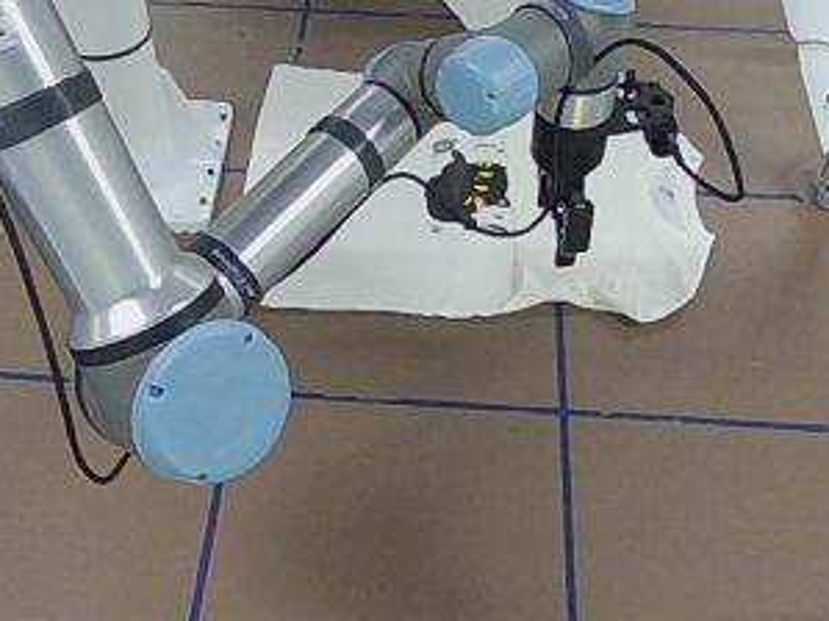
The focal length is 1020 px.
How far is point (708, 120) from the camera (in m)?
1.55
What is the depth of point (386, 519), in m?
1.15
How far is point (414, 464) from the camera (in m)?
1.19
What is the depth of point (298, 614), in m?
1.08
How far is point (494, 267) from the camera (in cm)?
136.6
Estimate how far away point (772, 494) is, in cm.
116.8
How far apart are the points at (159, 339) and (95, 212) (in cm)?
9.0
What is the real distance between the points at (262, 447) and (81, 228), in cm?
19.3
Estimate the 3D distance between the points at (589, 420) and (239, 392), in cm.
62.8
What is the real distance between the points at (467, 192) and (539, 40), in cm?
61.1
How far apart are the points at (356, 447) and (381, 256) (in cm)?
31.2
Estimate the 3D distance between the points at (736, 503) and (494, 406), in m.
0.30
